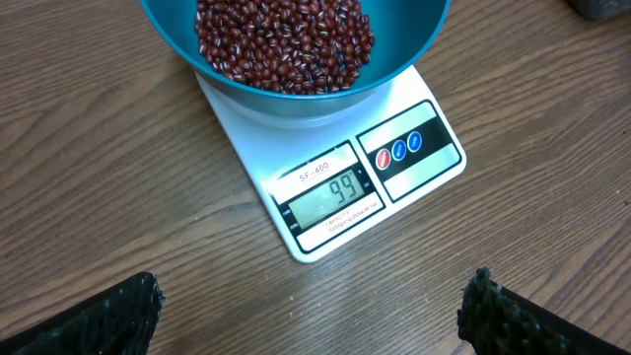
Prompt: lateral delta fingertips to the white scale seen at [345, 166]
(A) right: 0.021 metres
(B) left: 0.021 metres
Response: (A) right: 0.021 metres

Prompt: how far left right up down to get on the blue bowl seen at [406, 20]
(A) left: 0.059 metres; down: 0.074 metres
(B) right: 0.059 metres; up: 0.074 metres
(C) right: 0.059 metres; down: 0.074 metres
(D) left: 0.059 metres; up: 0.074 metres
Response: (B) right: 0.059 metres; up: 0.074 metres

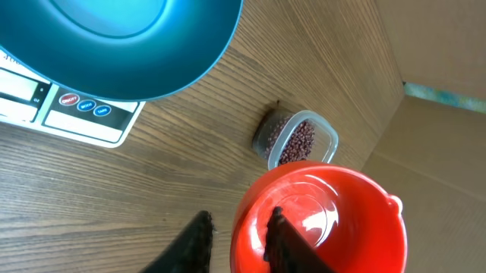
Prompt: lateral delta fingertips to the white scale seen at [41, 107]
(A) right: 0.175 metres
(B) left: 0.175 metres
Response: (B) left: 0.175 metres

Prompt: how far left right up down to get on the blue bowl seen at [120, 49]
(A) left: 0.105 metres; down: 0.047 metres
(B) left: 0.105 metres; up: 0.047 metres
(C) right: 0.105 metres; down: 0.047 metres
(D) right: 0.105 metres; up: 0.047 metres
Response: (B) left: 0.105 metres; up: 0.047 metres

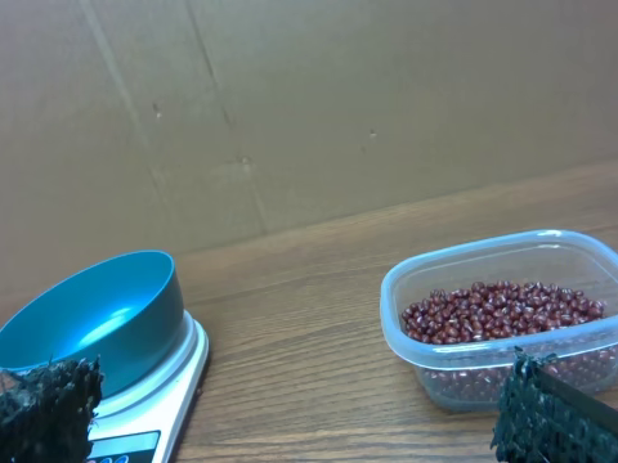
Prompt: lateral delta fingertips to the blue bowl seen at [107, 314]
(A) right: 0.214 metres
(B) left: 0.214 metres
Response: (B) left: 0.214 metres

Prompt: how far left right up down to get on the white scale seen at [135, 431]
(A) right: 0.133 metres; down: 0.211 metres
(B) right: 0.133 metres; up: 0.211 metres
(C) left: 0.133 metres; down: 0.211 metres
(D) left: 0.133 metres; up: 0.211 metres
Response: (C) left: 0.133 metres; down: 0.211 metres

